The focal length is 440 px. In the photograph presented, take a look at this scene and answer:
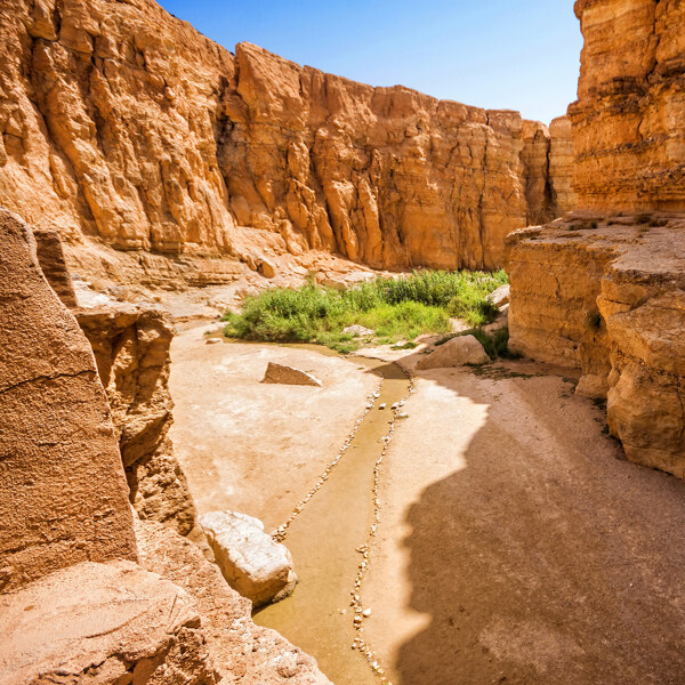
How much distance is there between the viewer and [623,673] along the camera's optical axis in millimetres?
2934

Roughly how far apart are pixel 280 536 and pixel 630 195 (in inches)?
337

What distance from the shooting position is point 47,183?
47.7ft

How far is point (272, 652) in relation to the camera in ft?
7.33

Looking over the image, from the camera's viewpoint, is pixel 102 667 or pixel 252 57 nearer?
pixel 102 667

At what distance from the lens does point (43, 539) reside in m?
1.94

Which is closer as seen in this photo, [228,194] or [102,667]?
[102,667]

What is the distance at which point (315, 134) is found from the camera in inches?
937

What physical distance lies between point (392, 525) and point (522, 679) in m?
2.01

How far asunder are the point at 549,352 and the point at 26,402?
8745 millimetres

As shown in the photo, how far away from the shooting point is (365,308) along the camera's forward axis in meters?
17.2

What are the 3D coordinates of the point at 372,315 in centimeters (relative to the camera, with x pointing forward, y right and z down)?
(1566, 108, -96)

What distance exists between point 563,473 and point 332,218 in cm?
2152

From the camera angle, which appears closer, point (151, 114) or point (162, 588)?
point (162, 588)

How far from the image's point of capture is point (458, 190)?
26.7 metres

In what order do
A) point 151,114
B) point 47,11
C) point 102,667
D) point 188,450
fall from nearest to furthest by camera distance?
point 102,667 → point 188,450 → point 47,11 → point 151,114

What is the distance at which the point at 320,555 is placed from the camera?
15.4 feet

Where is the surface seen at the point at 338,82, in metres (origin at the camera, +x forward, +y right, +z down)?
(24.08, -0.22, -14.30)

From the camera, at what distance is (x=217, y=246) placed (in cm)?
1920

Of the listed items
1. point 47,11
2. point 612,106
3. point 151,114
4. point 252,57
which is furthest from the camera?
point 252,57

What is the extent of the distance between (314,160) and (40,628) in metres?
25.1

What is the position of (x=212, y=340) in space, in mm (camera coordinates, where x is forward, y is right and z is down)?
(13898, -4118, -54)

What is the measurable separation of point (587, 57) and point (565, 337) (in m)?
5.62
